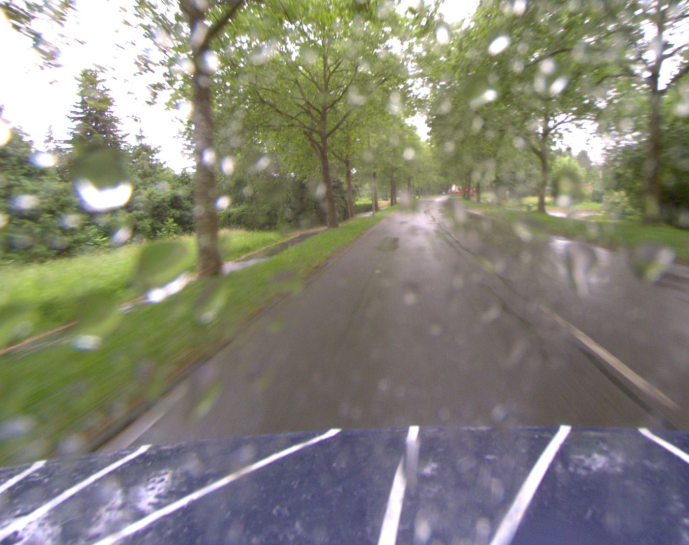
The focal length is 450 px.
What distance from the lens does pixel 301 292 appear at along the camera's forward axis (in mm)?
8864

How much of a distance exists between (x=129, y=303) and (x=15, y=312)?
2997mm

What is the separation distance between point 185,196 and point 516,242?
30264 mm

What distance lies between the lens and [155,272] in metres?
19.7

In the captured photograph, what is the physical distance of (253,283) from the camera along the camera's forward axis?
9.39 m

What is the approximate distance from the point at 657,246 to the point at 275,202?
139 ft

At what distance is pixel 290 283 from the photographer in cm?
916

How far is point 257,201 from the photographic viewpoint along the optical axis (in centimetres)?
4947

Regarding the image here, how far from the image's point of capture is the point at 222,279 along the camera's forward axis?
33.7 feet

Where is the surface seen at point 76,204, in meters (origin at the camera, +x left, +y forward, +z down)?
(14.53, 27.46, -4.02)

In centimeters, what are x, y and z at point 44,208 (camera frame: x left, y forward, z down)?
(1535, 2620, -359)

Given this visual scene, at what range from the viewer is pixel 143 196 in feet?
109

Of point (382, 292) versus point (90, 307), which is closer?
point (382, 292)

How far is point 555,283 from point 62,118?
146 ft

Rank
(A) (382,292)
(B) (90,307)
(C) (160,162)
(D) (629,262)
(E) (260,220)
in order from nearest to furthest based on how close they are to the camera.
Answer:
(A) (382,292) < (D) (629,262) < (B) (90,307) < (C) (160,162) < (E) (260,220)

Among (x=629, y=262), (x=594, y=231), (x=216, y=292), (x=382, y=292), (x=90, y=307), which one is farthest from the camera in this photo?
(x=90, y=307)

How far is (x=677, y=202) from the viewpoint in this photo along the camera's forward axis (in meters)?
22.0

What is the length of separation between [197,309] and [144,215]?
97.7 feet

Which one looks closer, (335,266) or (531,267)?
(531,267)

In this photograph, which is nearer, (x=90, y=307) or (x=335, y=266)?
(x=335, y=266)

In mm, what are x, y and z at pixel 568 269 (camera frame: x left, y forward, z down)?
(-4794, 8955, -31)

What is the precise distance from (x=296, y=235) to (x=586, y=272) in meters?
31.4

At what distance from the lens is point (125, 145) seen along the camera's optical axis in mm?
38382
